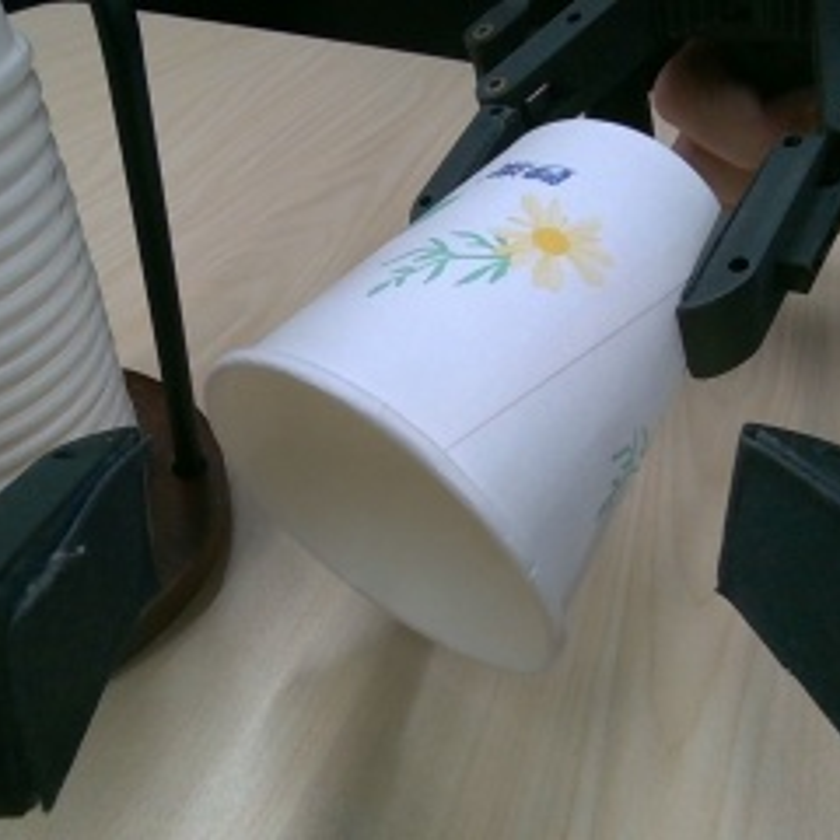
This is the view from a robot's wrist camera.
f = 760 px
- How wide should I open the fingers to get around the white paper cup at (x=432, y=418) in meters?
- 0.054 metres
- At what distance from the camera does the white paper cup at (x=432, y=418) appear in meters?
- 0.093 metres
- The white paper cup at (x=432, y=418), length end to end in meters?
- 0.090 metres
